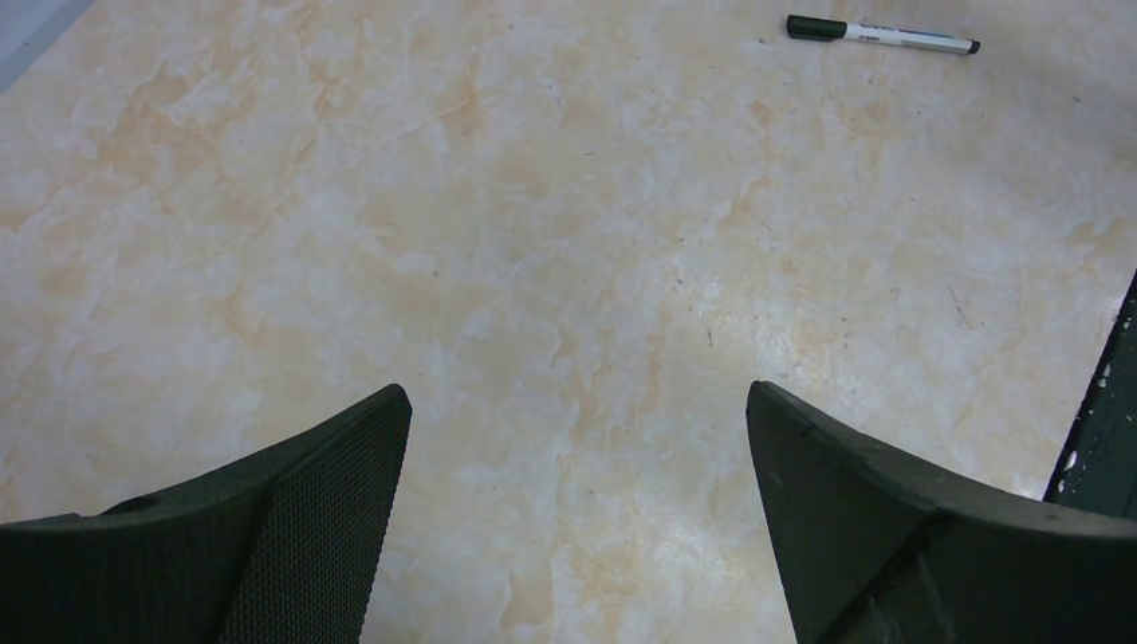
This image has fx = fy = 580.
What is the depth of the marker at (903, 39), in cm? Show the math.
Physical size: about 14.3 cm
Opposite edges: (788, 25), (978, 49)
Size in pixels = sqrt((978 - 788)^2 + (49 - 25)^2) = 192 px
Depth = focal length * physical size / size in pixels = 580 * 14.3 / 192 = 43.2 cm
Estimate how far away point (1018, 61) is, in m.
0.43
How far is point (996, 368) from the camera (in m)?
0.38
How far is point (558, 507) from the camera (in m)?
0.34
